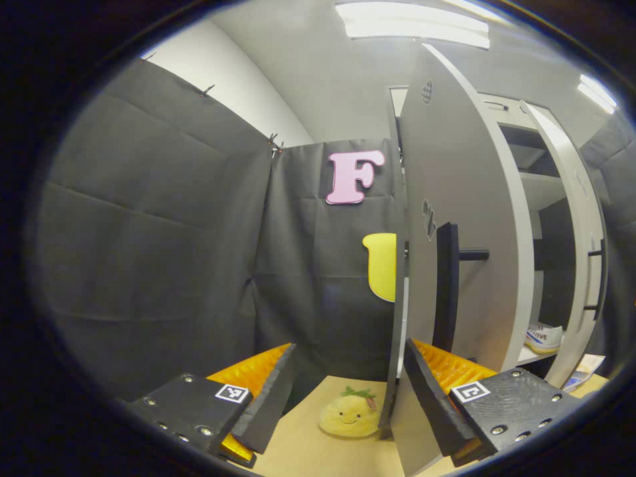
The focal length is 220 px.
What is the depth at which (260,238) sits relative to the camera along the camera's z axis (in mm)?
1148

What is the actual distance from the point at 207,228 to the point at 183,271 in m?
0.240

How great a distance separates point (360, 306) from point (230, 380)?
93.6 centimetres

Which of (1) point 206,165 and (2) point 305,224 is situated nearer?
(1) point 206,165

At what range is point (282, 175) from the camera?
1.230 metres

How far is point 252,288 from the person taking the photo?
1.049m

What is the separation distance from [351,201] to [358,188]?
9.3 centimetres

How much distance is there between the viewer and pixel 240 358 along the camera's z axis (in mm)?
838

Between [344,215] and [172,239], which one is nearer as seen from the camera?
[172,239]

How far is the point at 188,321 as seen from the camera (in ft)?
2.201

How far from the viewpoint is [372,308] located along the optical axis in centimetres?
92.2

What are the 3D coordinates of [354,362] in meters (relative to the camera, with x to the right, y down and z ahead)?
(0.157, 0.707, 0.882)

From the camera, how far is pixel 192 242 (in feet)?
2.525

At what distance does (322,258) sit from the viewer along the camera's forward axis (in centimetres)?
107.6

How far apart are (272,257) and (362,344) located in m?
0.680

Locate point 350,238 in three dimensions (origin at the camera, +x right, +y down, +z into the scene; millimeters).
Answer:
(164, 2, 1059)
